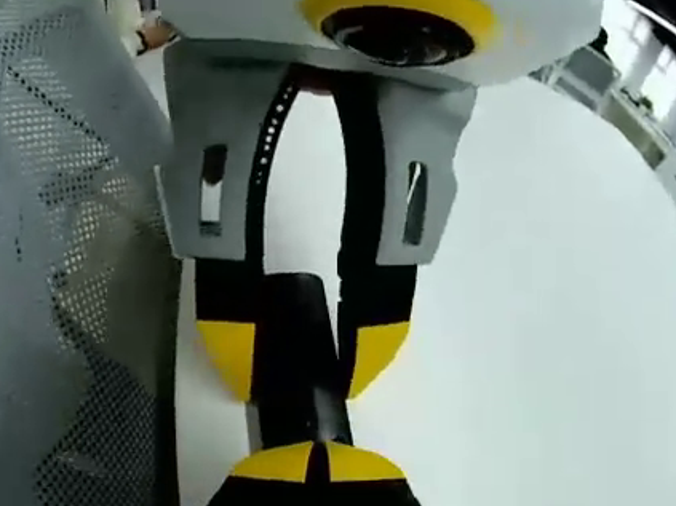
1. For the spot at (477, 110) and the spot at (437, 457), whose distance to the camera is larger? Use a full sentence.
When the spot at (477, 110) and the spot at (437, 457) are compared by camera distance, the farther is the spot at (477, 110).
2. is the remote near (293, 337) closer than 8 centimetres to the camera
no
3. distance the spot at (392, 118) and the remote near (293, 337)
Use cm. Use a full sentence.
The real-world distance between the spot at (392, 118) and the remote near (293, 337) is approximately 10.6 centimetres.
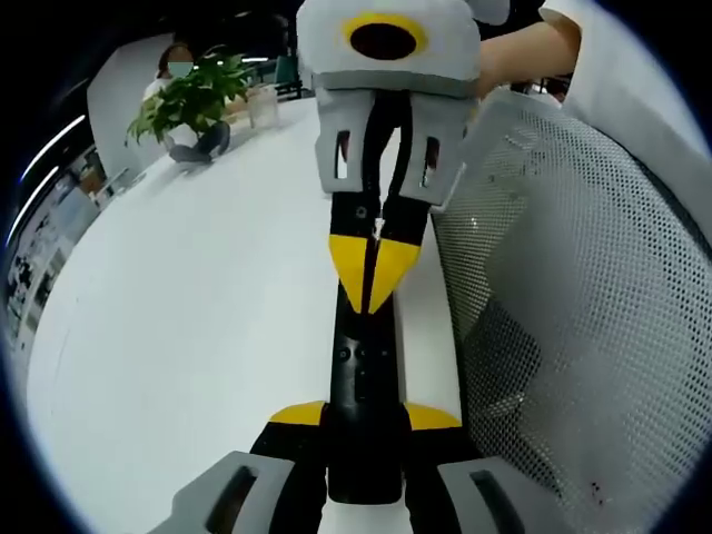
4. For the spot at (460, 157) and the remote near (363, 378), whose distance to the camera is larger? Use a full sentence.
When the spot at (460, 157) and the remote near (363, 378) are compared by camera distance, the farther is the remote near (363, 378).
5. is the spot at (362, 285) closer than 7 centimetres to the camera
no
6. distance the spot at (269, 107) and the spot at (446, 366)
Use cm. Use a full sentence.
The real-world distance between the spot at (269, 107) and the spot at (446, 366) is approximately 72.2 centimetres.
